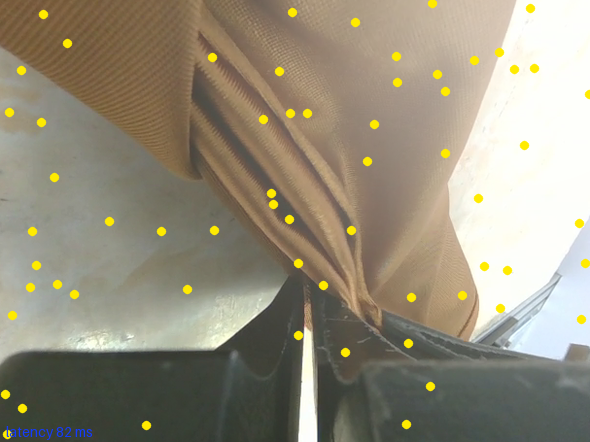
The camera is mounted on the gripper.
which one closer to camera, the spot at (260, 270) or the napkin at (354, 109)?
The napkin at (354, 109)
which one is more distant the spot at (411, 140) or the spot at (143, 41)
The spot at (411, 140)
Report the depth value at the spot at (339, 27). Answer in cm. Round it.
10 centimetres
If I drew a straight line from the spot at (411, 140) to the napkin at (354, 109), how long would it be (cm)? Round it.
2 centimetres
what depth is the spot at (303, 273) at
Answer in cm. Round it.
13 centimetres
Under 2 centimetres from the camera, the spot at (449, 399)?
No
